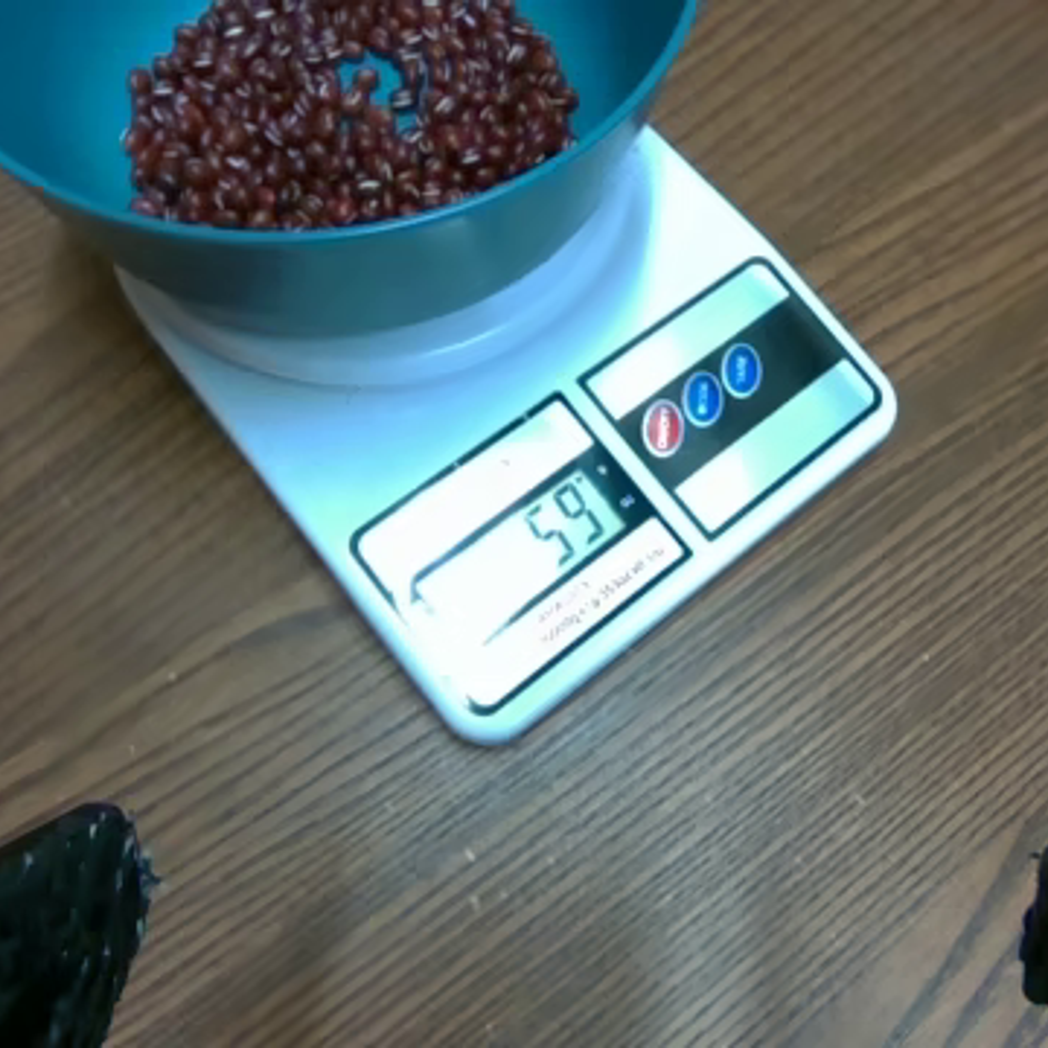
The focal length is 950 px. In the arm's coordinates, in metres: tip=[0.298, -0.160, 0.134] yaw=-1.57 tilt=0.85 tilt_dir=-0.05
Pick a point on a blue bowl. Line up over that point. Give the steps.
Blue bowl: pixel (16, 62)
Spot straight below the gripper: (566, 890)
Gap right in the image ≈ -0.130 m
Gap up in the image ≈ 0.169 m
Image right, in the arm's axes = (cos(yaw), sin(yaw)) = (cos(-1.57), sin(-1.57)) = (0.001, -1.000)
Image up, in the arm's axes = (-sin(yaw), cos(yaw)) = (1.000, 0.001)
Move = gap right × image right + gap up × image up = -0.130 × (0.001, -1.000) + 0.169 × (1.000, 0.001) = (0.169, 0.130) m
New position = tip + move = (0.298, -0.160) + (0.169, 0.130) = (0.467, -0.030) m
Length of the move = √(0.169² + 0.130²) = 0.213 m
Lined up before the move (within 0.02 m)? 0.213 ≥ 0.02, so no
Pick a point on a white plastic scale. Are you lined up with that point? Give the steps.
White plastic scale: pixel (528, 490)
Spot straight below the gripper: (566, 890)
Gap right in the image ≈ -0.013 m
Gap up in the image ≈ 0.094 m
Image right, in the arm's axes = (cos(yaw), sin(yaw)) = (cos(-1.57), sin(-1.57)) = (0.001, -1.000)
Image up, in the arm's axes = (-sin(yaw), cos(yaw)) = (1.000, 0.001)
Move = gap right × image right + gap up × image up = -0.013 × (0.001, -1.000) + 0.094 × (1.000, 0.001) = (0.094, 0.013) m
New position = tip + move = (0.298, -0.160) + (0.094, 0.013) = (0.392, -0.147) m
Length of the move = √(0.094² + 0.013²) = 0.095 m
Lined up (within 0.02 m)? 0.095 ≥ 0.02, so no
